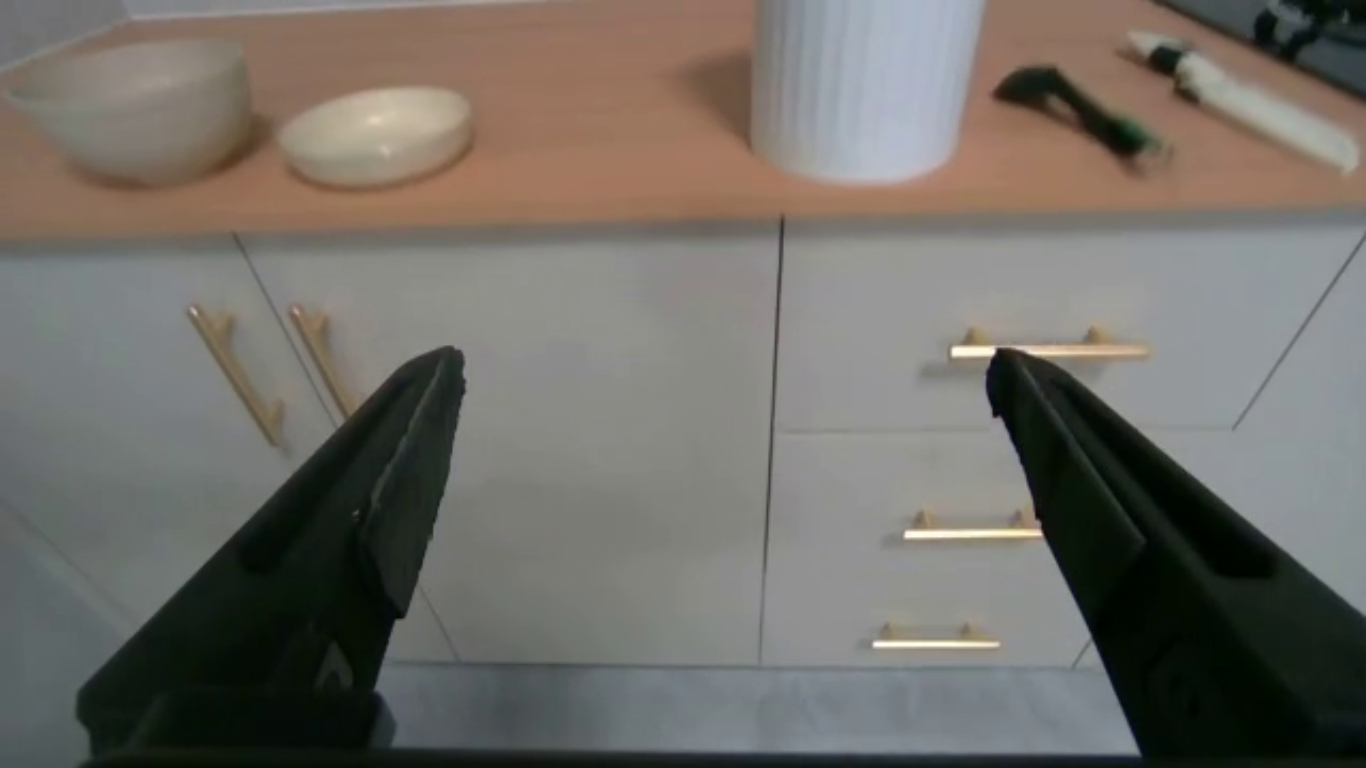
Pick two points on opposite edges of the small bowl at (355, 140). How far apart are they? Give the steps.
True size ≈ 11.6 cm
Endpoints: (283, 151), (471, 124)
Apparent size = √((471 − 283)² + (151 − 124)²) = 190 px
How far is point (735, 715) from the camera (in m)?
0.898
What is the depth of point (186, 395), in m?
0.569
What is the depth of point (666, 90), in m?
0.545
